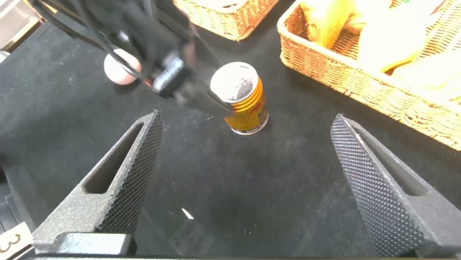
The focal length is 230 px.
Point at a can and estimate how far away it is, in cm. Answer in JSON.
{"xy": [238, 87], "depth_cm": 28.3}
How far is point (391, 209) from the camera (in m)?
0.078
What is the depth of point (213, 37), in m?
0.456
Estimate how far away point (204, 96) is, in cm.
24.8
